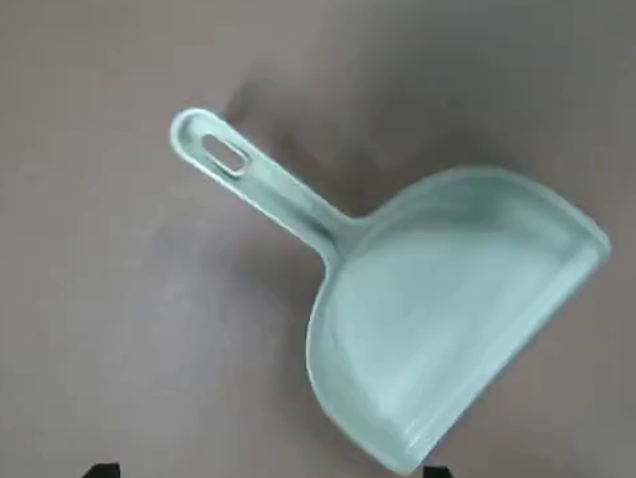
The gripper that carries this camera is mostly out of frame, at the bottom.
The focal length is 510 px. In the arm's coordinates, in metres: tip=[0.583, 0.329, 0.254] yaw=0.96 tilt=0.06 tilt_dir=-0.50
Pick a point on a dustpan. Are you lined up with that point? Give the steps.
Dustpan: pixel (445, 325)
Spot straight below the gripper: (294, 313)
Error right in the image ≈ 0.119 m
Error up in the image ≈ -0.009 m
Image right, in the arm's axes = (cos(yaw), sin(yaw)) = (cos(0.96), sin(0.96)) = (0.574, 0.819)
Image up, in the arm's axes = (-sin(yaw), cos(yaw)) = (-0.819, 0.574)
Move = error right × image right + error up × image up = 0.119 × (0.574, 0.819) + (-0.009) × (-0.819, 0.574) = (0.076, 0.092) m
Goal = tip + move = (0.583, 0.329) + (0.076, 0.092) = (0.659, 0.421) m
Distance to move = √(0.076² + 0.092²) = 0.119 m
Lined up (within 0.02 m)? 0.119 ≥ 0.02, so no
